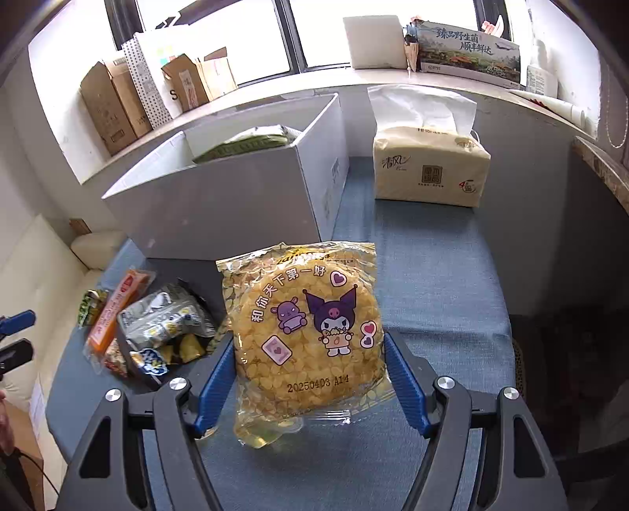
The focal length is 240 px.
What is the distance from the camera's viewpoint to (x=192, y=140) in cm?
35.4

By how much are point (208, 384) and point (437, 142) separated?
28.2cm

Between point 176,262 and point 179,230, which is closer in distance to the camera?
point 179,230

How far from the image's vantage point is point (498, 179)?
30.4cm

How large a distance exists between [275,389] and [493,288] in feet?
0.666

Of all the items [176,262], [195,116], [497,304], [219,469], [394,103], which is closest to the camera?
[219,469]

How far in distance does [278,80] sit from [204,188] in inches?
24.20

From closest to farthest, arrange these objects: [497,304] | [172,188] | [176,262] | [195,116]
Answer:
1. [497,304]
2. [172,188]
3. [176,262]
4. [195,116]

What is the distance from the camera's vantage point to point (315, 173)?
183 millimetres

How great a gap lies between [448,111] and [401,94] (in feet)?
0.190

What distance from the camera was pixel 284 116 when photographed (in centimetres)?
29.8

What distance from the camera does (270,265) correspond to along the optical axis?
0.399 ft

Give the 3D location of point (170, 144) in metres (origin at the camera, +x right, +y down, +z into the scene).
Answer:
(-0.242, -0.222, 0.327)

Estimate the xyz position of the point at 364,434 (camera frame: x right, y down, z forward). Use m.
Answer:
(0.036, 0.108, 0.131)

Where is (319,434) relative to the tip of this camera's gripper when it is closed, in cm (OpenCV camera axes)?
(0.5, 7.4, 0.9)

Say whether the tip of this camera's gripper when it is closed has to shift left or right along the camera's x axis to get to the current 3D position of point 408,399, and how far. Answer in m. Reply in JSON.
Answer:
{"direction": "right", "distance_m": 0.036}

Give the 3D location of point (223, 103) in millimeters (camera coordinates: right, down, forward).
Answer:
(-192, -376, 417)

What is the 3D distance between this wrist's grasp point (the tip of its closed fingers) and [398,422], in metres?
0.087

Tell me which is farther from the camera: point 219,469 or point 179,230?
point 179,230

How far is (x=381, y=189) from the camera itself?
26.6 cm

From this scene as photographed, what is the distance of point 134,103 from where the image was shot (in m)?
0.510

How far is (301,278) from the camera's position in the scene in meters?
0.112

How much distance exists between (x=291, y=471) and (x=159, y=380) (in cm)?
12.1

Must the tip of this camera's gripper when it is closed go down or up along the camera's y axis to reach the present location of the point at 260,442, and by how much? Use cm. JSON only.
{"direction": "down", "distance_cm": 7.6}

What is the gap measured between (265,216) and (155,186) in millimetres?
118

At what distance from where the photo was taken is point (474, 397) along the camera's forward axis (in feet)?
0.214

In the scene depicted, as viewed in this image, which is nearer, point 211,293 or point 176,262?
point 211,293
